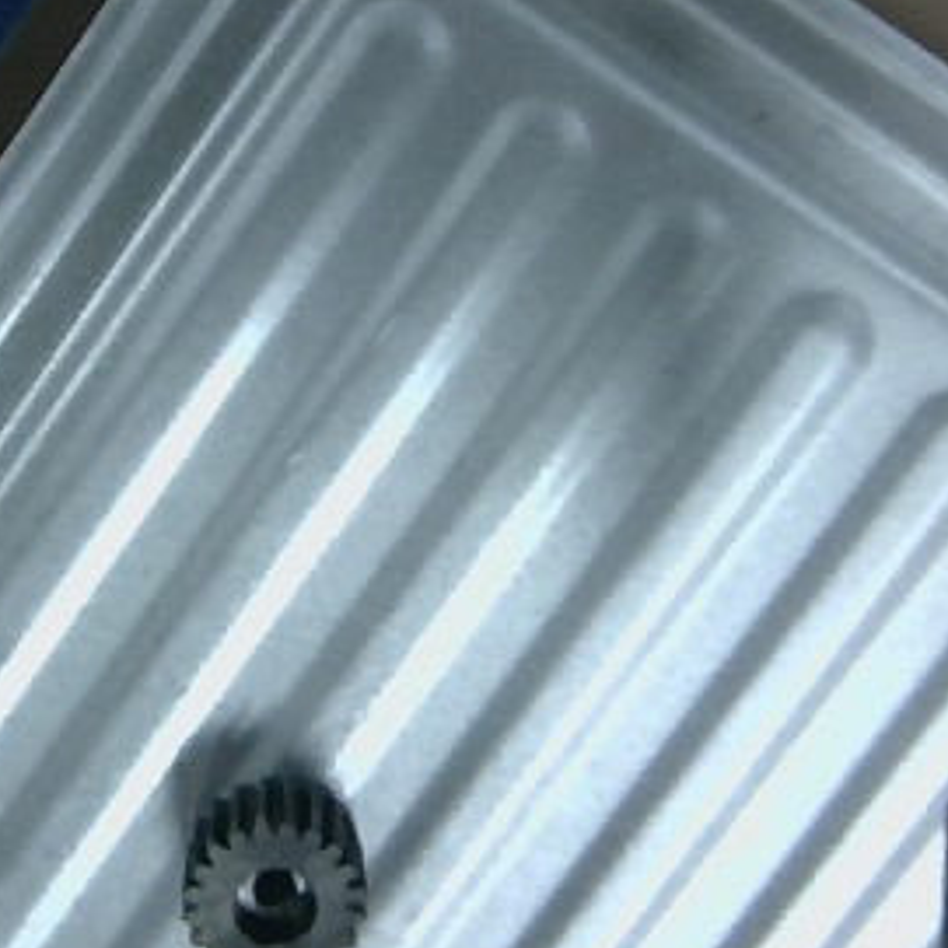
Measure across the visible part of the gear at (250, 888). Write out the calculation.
Real size: about 2.1 cm
Edges: (182, 908), (361, 857)
Apparent size = sqrt((361 - 182)^2 + (908 - 857)^2) = 186 px
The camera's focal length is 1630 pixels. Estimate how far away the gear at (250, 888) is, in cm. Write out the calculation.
Distance = focal length * real size / apparent size = 1630 * 2.1 / 186 = 18.4 cm
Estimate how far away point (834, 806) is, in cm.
19.2
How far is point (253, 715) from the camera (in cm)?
19.5
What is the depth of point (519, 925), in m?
0.195
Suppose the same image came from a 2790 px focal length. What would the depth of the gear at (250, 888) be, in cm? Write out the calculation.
Distance = focal length * real size / apparent size = 2790 * 2.1 / 186 = 31.5 cm
